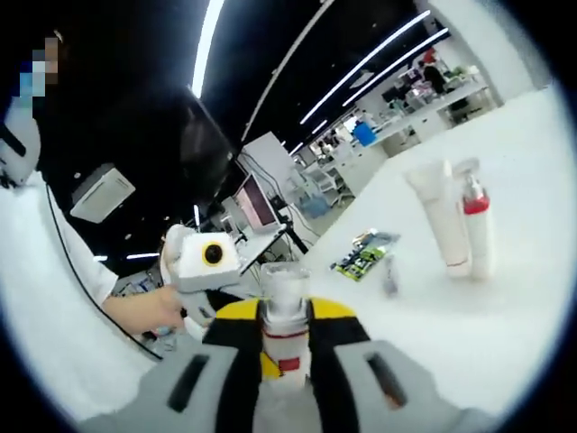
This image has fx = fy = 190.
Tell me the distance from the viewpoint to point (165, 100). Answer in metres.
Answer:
1.617m
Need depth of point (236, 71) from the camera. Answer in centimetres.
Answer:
210.2cm
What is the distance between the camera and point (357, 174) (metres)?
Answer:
2.811m
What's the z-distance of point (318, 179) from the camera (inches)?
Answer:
148.1in
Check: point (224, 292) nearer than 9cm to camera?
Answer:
Nope
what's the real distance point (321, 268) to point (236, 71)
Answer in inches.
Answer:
112.7in
